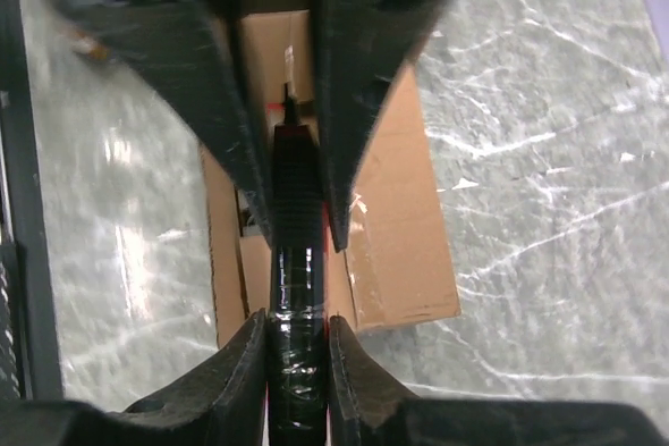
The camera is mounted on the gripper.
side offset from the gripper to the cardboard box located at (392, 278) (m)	right by 0.062
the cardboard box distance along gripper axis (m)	0.125
